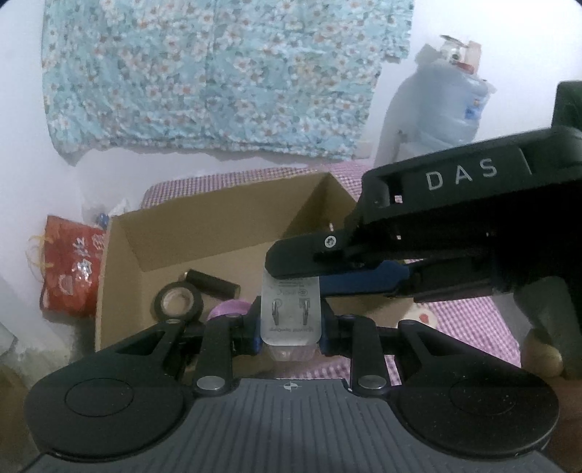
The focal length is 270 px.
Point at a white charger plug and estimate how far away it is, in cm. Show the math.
Pixel: (291, 309)
Endpoints: (260, 315), (321, 315)
Apparent size = 321 - 260 = 61 px
Physical size: about 2.7 cm
Depth = focal length * physical size / apparent size = 270 * 2.7 / 61 = 12.0 cm
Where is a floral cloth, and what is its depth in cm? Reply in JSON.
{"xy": [218, 72], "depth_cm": 73.2}
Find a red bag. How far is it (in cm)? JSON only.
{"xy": [69, 266], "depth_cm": 53.2}
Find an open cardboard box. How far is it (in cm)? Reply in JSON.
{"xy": [119, 277], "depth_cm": 26.0}
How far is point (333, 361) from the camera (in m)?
0.289
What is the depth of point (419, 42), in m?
0.783
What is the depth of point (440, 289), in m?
0.139
